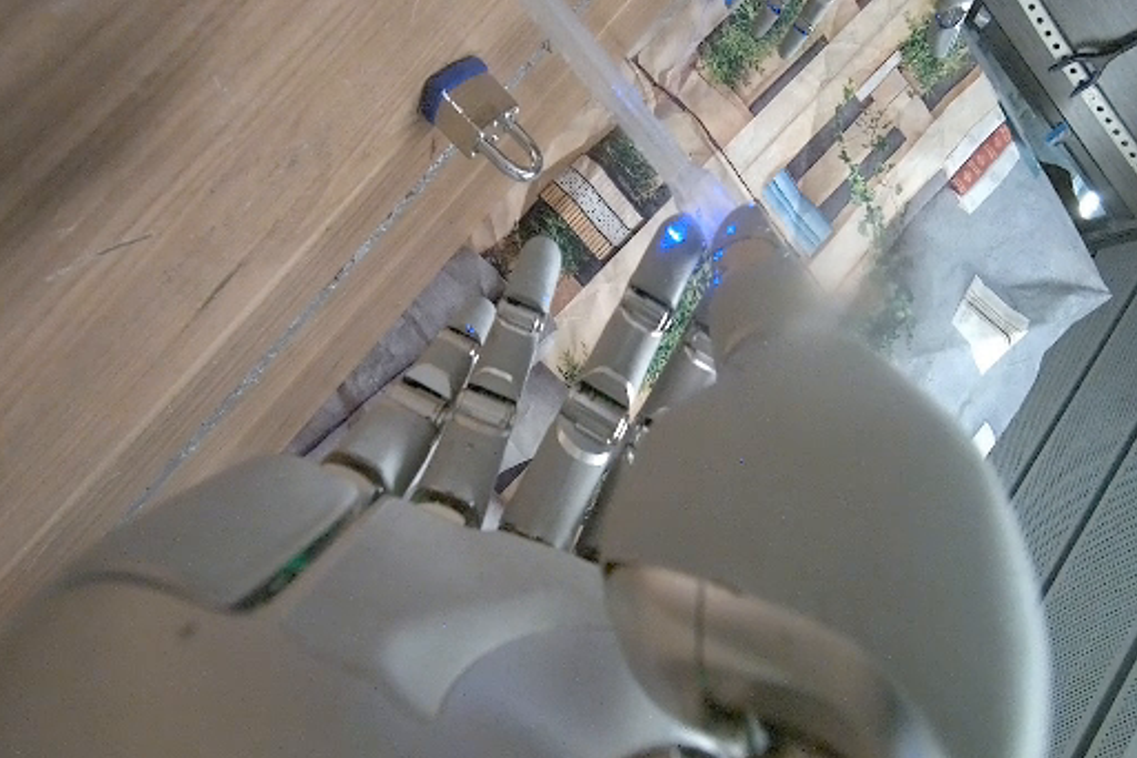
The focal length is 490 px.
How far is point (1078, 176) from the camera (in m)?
1.77
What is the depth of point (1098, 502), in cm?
132.4
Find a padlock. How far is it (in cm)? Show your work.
Pixel: (468, 105)
Edges: (457, 147), (512, 102)
Span in pixels = √((512 − 457)² + (147 − 102)²) = 71 px
Physical span ≈ 4.7 cm
Depth = focal length × physical span / span in pixels = 490 × 4.7 / 71 = 32.4 cm
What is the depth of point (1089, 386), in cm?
155.1
